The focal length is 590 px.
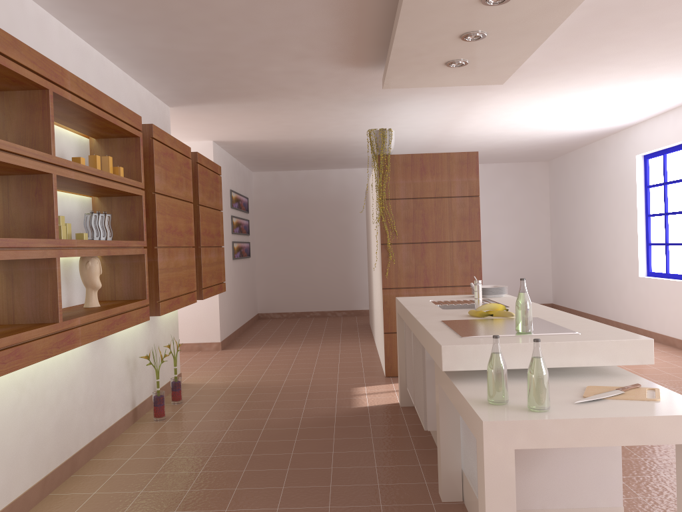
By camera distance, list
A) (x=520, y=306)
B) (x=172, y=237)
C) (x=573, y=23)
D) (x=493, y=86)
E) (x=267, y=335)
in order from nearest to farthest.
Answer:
1. (x=520, y=306)
2. (x=573, y=23)
3. (x=172, y=237)
4. (x=493, y=86)
5. (x=267, y=335)

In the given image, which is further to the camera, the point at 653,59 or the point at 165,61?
the point at 653,59

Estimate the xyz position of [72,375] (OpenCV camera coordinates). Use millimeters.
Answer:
(-1494, 666, 3292)

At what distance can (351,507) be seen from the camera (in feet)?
8.88

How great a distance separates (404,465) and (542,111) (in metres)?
4.20

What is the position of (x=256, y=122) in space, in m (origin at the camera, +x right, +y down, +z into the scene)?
(-0.87, -1.37, 6.07)

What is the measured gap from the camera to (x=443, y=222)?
5.30 meters

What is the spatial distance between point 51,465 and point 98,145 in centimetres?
177

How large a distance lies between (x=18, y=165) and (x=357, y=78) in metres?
2.97

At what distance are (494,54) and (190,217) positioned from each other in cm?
245

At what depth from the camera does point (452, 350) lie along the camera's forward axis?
229 centimetres

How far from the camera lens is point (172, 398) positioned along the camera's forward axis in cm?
464

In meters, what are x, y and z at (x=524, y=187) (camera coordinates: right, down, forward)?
(3.10, -1.16, 9.98)

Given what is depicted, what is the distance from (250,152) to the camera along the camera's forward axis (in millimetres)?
7952

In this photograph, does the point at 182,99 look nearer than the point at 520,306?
No

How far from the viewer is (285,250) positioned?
10041mm

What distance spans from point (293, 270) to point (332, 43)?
6.51m

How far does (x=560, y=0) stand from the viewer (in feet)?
9.46

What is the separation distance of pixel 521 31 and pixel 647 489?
8.02ft

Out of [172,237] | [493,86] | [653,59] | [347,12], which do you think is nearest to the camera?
[347,12]

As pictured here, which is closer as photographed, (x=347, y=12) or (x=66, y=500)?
(x=66, y=500)

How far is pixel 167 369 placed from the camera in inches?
196

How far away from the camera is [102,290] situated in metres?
3.46
